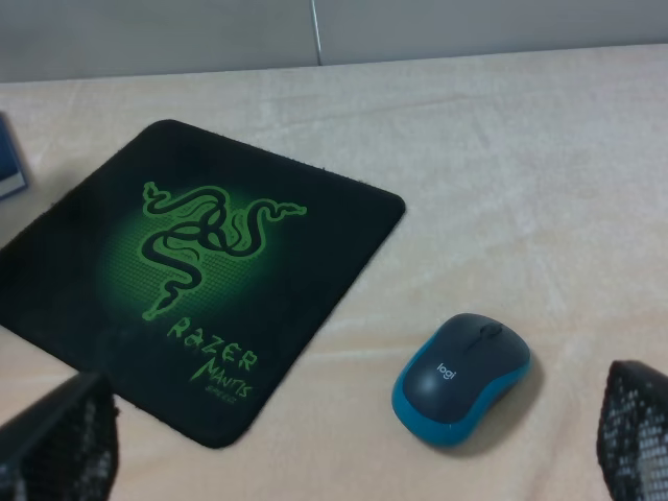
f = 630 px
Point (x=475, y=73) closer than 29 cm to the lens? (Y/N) N
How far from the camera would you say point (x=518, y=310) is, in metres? 0.440 m or so.
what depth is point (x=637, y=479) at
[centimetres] Roughly 10.8 cm.
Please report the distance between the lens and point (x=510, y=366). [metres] It's roughly 0.379 m from the lens.
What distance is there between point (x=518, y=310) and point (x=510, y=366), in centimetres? Somewhere around 7.1 cm.
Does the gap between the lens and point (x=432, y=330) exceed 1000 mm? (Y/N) N
